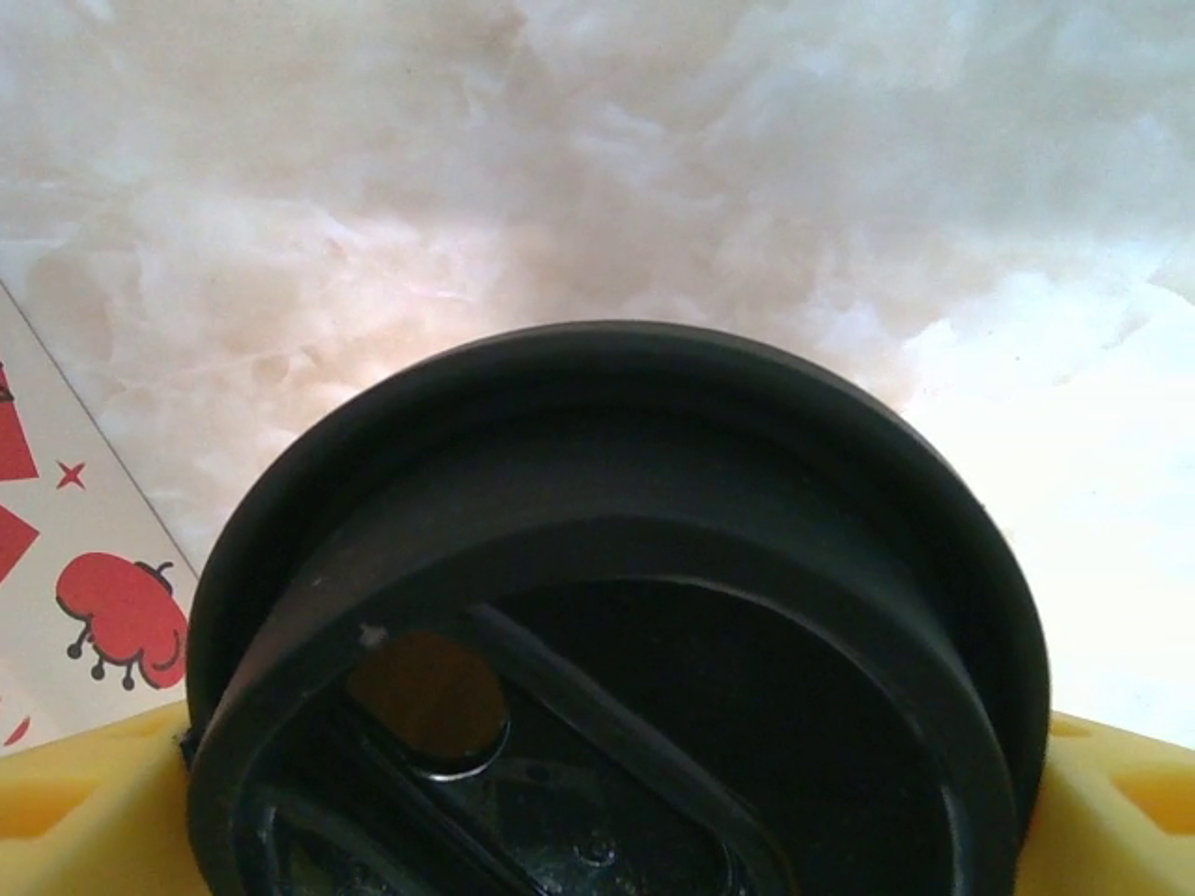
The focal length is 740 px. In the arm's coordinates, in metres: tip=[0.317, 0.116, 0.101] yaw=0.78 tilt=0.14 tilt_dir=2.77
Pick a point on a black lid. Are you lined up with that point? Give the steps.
Black lid: pixel (615, 616)
Going straight down, the gripper lands at: (602, 733)
Error right in the image: about 0.002 m
Error up in the image: about 0.029 m
Image right, in the arm's axes = (cos(yaw), sin(yaw)) = (cos(0.78), sin(0.78)) = (0.711, 0.703)
Image up, in the arm's axes = (-sin(yaw), cos(yaw)) = (-0.703, 0.711)
Move = error right * image right + error up * image up = 0.002 * (0.711, 0.703) + 0.029 * (-0.703, 0.711) = (-0.019, 0.022) m
Goal = tip + move = (0.317, 0.116) + (-0.019, 0.022) = (0.298, 0.138) m
Length of the move = sqrt((-0.019)^2 + 0.022^2) = 0.029 m
Lined up (within 0.02 m)? 0.029 >= 0.02, so no
